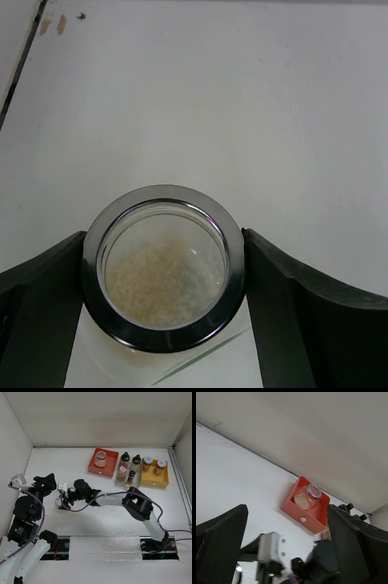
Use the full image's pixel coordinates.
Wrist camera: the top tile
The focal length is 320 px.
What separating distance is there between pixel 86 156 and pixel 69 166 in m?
0.017

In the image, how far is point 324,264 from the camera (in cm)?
23.4

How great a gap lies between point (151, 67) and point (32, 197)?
168mm

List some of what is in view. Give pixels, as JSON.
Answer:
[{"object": "squat glass jar", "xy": [164, 271]}]

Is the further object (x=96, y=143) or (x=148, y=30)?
(x=148, y=30)

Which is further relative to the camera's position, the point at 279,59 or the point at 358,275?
the point at 279,59

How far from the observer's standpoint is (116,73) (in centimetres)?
31.1

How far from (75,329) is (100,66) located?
0.271 meters

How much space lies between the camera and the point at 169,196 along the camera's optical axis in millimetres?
134

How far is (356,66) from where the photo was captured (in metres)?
0.320

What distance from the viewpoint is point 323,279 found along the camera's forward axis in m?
0.090

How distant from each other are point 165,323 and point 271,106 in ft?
0.772

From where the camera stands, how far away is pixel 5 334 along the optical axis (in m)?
0.072

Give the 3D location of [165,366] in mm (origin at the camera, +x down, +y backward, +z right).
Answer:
(111, -203, -18)

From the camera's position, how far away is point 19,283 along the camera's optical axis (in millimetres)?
83

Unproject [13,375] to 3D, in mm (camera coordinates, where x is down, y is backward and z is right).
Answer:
(45, -76, -45)

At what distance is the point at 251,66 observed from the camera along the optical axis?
317mm
